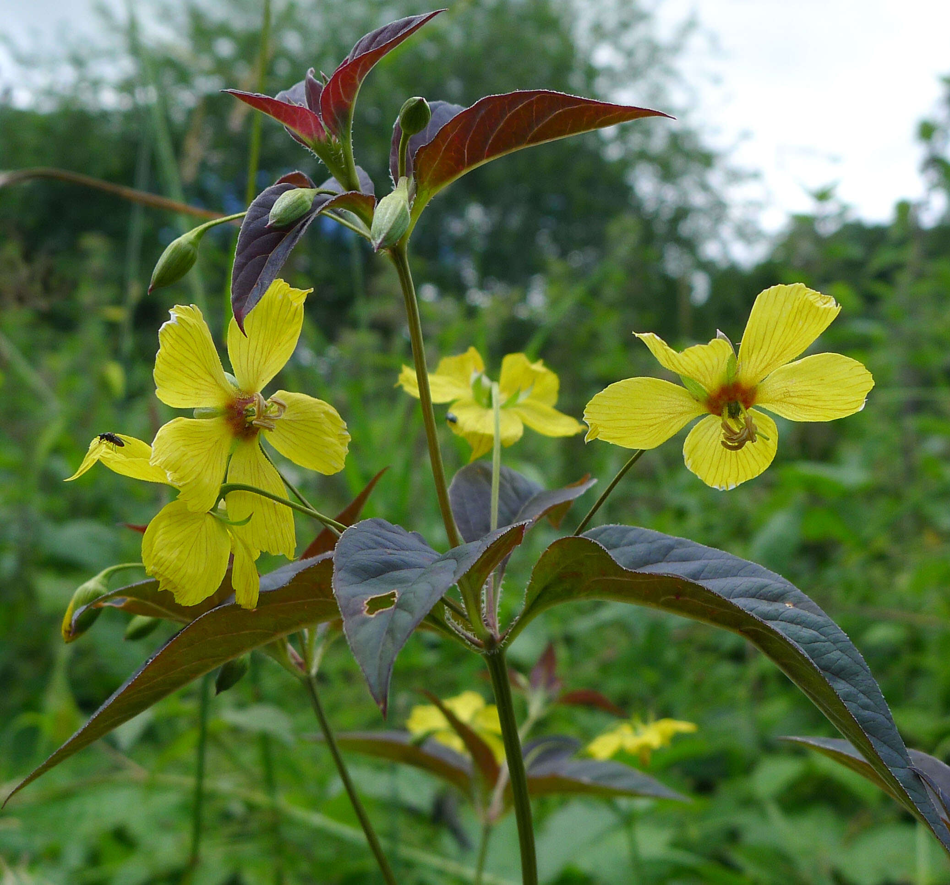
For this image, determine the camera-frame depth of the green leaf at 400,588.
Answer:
Roughly 90 mm.
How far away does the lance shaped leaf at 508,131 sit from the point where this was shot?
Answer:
About 101 mm.
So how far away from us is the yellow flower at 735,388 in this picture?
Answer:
About 108 mm.
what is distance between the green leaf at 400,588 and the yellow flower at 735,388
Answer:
Roughly 40 mm.
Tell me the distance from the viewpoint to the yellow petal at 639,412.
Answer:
It's roughly 104 mm from the lens.
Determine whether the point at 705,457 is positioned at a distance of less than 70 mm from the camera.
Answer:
no
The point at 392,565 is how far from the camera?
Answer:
The depth is 94 mm.
